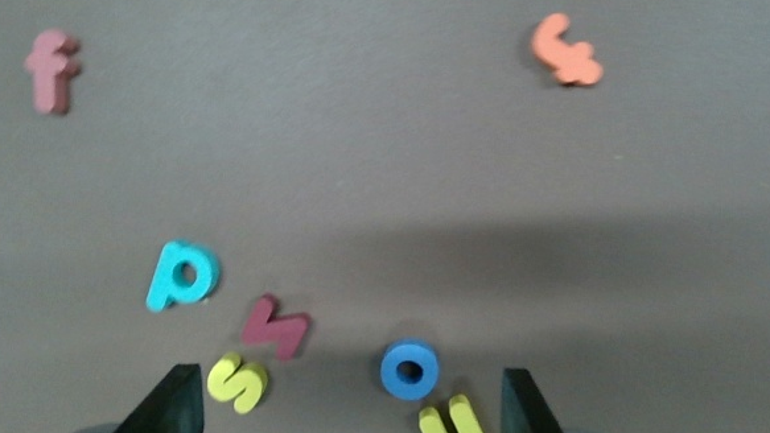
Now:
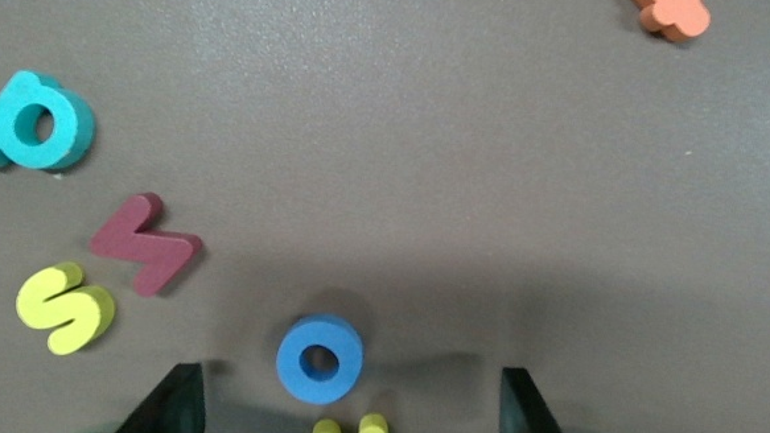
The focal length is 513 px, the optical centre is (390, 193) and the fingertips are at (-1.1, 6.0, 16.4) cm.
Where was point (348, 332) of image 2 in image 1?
[422, 346]
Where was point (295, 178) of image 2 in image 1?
[355, 257]
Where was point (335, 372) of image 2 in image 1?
[421, 375]
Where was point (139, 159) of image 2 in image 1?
[252, 274]
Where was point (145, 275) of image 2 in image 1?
[281, 347]
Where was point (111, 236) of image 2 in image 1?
[253, 328]
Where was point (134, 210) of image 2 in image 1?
[262, 308]
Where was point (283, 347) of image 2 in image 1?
[383, 369]
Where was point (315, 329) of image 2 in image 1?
[400, 351]
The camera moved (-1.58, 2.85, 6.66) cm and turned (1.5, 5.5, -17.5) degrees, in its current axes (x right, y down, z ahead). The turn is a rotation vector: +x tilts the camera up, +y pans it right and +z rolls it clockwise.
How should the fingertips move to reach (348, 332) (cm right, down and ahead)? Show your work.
Match in image 1: (422, 346)
Lens distortion: small
Corrected for the turn = (422, 346) rotated by (-1.5, -5.5, 17.5) degrees = (323, 356)
Shift in x = 323 − 348 = -25 px
Pixels from centre = 323 − 390 = -67 px
Depth = (focal length × move right − pixels from centre × move ahead) ÷ shift = (513 × (-1.58) − (-67) × 6.66) ÷ (-25) = (-810.54 − (-446.22)) ÷ (-25) = -364.32 ÷ (-25) = 14.6 cm
Right of the camera = (x − centre x) × depth ÷ focal length = (348 − 390) × 14.6 ÷ 513 = -1.2 cm
Down from the camera = (y − centre y) × depth ÷ focal length = (332 − 193) × 14.6 ÷ 513 = 4.0 cm
From the fingertips = (right, down, depth) − fingertips = (-1.2, 4.0, 14.6) − (-1.1, 6.0, 16.4) = (-0.1, -2.0, -1.8) cm
Is that point where the fingertips would close? no
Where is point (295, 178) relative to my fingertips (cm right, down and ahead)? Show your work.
Match in image 1: (355, 257)
Lens distortion: small
Corrected for the turn = (355, 257) rotated by (-1.5, -5.5, 17.5) degrees = (286, 250)
Shift in y = 250 − 178 = 72 px
Pixels from centre = 250 − 193 = 57 px
Depth = (focal length × move down − pixels from centre × move ahead) ÷ shift = (513 × 2.85 − 57 × 6.66) ÷ 72 = (1462.05 − 379.62) ÷ 72 = 1082.43 ÷ 72 = 15.0 cm
Right of the camera = (x − centre x) × depth ÷ focal length = (295 − 390) × 15.0 ÷ 513 = -2.8 cm
Down from the camera = (y − centre y) × depth ÷ focal length = (178 − 193) × 15.0 ÷ 513 = -0.4 cm
From the fingertips = (right, down, depth) − fingertips = (-2.8, -0.4, 15.0) − (-1.1, 6.0, 16.4) = (-1.7, -6.4, -1.4) cm
Is that point where the fingertips would close? no
